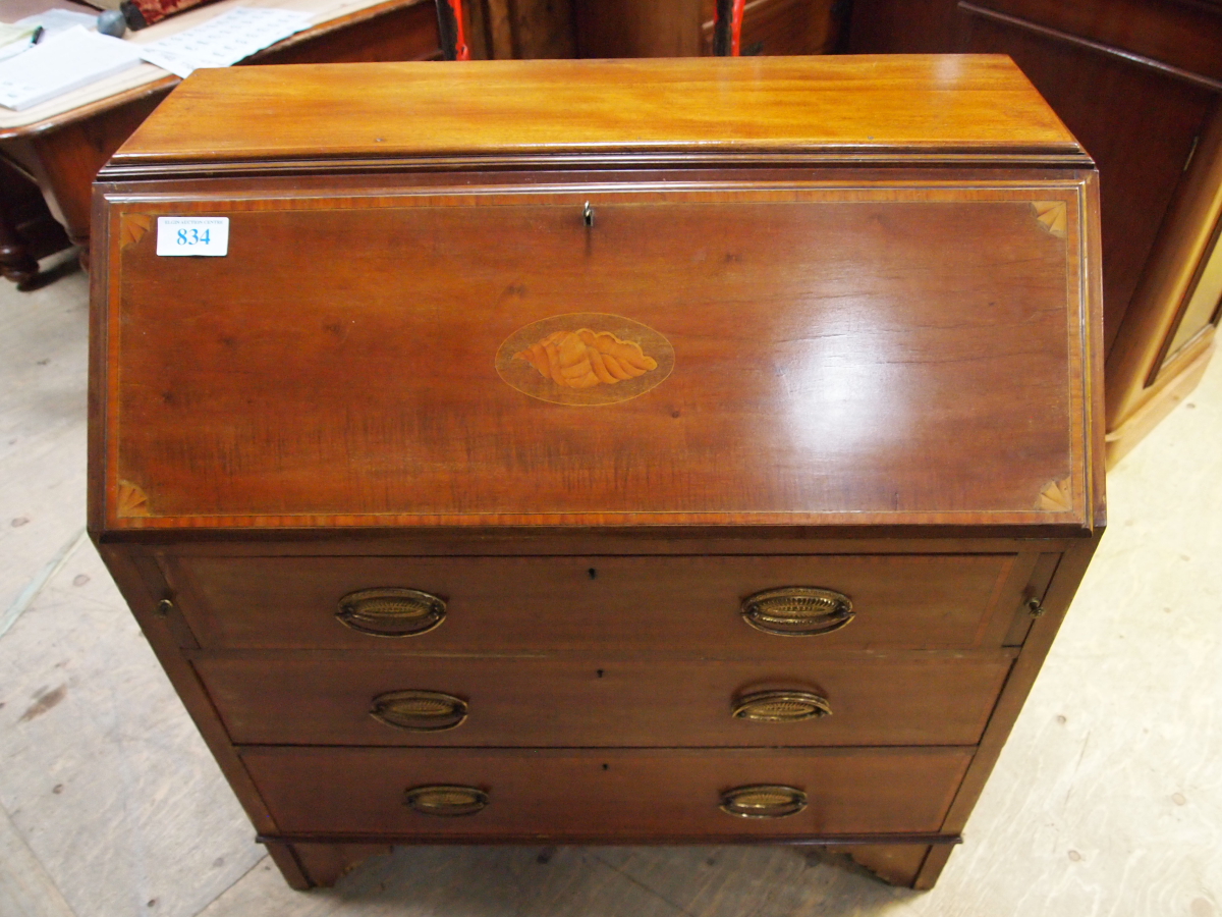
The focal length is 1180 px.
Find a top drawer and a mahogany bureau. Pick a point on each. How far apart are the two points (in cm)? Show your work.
Top drawer: at (603, 603), depth ~ 98.4 cm
Mahogany bureau: at (603, 445), depth ~ 91.9 cm
Offset in the image plane ~ 13.1 cm
Depth offset = 98.4 - 91.9 = 6.5 cm
Straight-line distance = sqrt(offset in the image plane**2 + depth offset**2) = sqrt(13.1**2 + 6.5**2) = 14.6 cm
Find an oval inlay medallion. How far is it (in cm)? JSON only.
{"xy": [585, 359], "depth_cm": 93.4}
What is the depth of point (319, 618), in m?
1.00
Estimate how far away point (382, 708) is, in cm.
108.3
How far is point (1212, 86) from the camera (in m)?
1.33
